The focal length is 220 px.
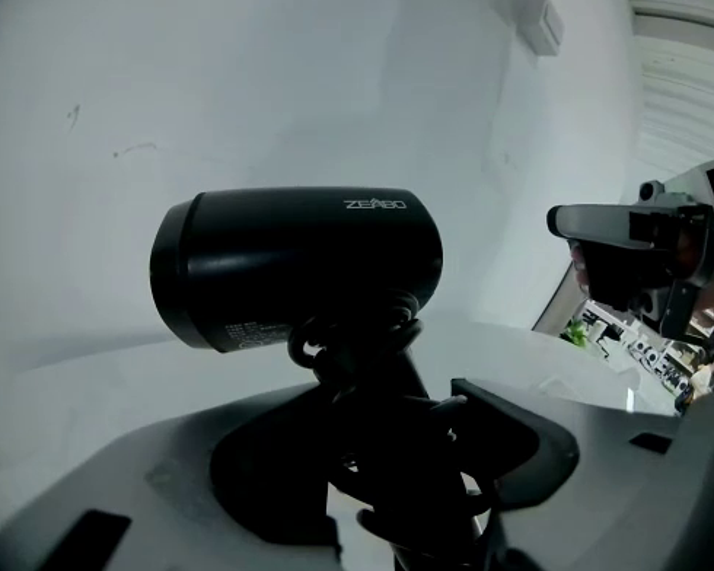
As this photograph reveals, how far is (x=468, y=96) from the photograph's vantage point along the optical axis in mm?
220

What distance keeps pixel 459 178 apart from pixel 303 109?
9.38 inches

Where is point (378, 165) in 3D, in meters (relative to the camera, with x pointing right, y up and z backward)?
(0.022, 0.143, -0.239)

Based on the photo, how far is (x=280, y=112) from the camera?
0.569 ft

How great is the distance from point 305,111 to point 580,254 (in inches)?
11.14

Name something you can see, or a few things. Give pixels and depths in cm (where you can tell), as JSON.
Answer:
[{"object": "white round table", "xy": [504, 357], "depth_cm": 34.0}, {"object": "black hair dryer", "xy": [299, 267]}]

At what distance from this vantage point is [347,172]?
0.23 m

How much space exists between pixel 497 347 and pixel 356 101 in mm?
449

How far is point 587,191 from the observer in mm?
517

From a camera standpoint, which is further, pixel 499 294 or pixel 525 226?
pixel 499 294

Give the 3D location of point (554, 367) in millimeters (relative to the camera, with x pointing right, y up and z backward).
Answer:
(395, -178, -330)

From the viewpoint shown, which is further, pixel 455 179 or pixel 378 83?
pixel 455 179

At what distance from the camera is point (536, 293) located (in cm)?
73.1

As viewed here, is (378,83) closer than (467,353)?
Yes

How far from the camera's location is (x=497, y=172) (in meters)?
0.31

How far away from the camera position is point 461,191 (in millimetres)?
303

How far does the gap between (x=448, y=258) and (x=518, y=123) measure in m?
0.28

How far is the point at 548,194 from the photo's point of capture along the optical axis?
0.40 meters
